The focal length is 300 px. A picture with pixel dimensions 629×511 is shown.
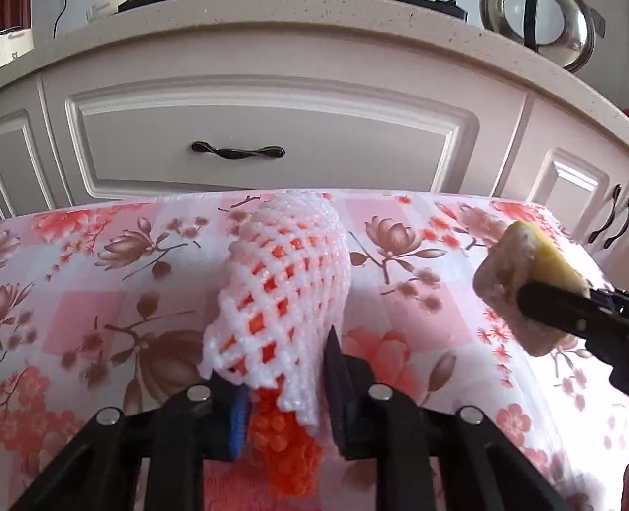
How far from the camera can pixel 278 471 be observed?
0.08m

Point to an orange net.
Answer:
(292,454)

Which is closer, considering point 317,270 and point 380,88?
point 317,270

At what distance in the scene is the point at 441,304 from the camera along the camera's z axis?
0.20m

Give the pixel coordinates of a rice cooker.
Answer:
[1, 51]

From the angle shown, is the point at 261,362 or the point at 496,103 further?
the point at 496,103

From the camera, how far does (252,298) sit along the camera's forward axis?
0.298 ft

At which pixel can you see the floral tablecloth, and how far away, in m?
(45, 307), 0.151 m

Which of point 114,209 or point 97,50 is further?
point 97,50

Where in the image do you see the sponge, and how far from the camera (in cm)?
(523, 272), 12.1 cm

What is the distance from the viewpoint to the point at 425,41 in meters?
0.24

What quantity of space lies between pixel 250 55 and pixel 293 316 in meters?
0.32

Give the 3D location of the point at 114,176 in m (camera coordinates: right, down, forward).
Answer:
(-0.330, -0.134, 0.414)

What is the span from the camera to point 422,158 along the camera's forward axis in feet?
1.18

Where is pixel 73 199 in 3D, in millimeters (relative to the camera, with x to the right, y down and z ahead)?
(-468, -114, 450)

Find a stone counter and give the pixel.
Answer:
(292,16)

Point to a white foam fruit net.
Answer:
(286, 277)

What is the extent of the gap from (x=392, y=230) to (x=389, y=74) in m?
0.19

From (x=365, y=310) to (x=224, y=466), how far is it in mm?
122

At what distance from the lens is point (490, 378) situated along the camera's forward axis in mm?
155

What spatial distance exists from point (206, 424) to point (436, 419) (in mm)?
64

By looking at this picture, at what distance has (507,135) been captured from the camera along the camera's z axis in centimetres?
31.4

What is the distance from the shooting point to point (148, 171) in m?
0.41
